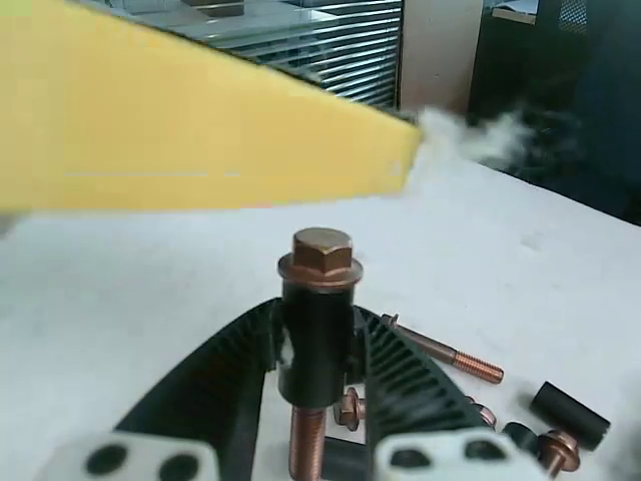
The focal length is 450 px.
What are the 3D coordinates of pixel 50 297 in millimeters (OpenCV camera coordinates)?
(-168, 34, 273)

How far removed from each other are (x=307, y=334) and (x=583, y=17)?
1.964 ft

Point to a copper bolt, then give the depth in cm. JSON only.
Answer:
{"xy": [322, 252], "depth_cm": 11.4}

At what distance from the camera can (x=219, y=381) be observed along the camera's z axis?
9.7 centimetres

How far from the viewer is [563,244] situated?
369 mm

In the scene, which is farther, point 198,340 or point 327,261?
point 198,340

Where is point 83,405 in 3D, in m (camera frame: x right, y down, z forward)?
(-0.120, 0.080, 0.221)

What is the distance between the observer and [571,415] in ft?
0.739

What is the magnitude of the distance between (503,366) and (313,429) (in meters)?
0.168

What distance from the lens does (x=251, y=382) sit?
0.101 metres

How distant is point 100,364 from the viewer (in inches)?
9.45

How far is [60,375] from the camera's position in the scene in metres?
0.233

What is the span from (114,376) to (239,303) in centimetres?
7.9

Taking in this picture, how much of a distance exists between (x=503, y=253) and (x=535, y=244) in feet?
0.115

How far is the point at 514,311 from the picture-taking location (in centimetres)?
30.1

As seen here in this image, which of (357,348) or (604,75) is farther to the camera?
(604,75)

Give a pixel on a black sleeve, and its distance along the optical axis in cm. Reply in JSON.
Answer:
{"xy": [314, 342], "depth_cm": 12.1}

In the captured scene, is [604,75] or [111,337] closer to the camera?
[111,337]

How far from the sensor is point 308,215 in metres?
0.365
